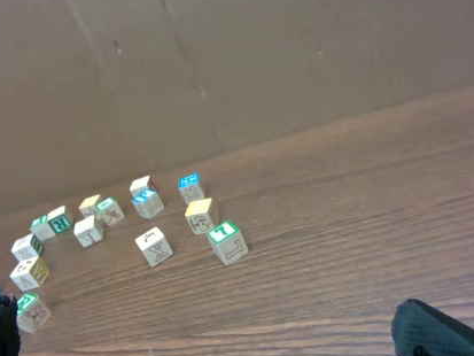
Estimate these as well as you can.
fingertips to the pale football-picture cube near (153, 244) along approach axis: 29 cm.
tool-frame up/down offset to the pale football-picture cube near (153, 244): Down 17 cm.
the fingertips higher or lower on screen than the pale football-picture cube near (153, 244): Lower.
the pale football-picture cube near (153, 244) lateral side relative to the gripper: Left.
